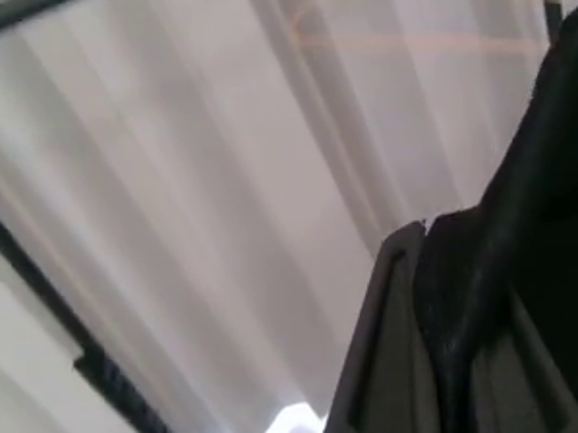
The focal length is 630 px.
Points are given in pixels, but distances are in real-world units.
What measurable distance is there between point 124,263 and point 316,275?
0.398m

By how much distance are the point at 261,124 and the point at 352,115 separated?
0.597ft

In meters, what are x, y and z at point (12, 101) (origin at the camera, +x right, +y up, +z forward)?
(-0.440, 0.183, 1.112)

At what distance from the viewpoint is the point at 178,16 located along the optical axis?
1.111 metres

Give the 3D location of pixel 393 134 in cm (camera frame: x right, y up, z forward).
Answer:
(22.0, 16.6, 129.3)

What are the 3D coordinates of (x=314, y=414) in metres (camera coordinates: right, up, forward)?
(0.066, -0.483, 1.505)

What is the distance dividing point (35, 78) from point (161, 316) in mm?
515

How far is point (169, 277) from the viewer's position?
1314 millimetres

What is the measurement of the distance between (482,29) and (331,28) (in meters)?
0.314

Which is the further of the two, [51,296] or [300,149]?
[300,149]

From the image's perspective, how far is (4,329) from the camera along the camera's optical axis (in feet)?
4.120

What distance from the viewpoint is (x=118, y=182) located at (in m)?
1.211

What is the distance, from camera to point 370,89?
48.84 inches

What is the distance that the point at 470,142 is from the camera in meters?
1.339

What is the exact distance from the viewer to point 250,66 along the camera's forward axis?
1174mm

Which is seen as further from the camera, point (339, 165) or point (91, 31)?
point (339, 165)

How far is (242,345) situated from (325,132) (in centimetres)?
51.4

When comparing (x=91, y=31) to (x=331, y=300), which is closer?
(x=91, y=31)

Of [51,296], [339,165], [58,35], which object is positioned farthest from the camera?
[339,165]

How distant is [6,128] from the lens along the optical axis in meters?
1.128

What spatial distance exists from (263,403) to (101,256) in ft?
1.738

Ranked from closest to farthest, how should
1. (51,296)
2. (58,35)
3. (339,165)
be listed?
(51,296) → (58,35) → (339,165)

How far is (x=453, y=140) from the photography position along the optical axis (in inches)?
52.29
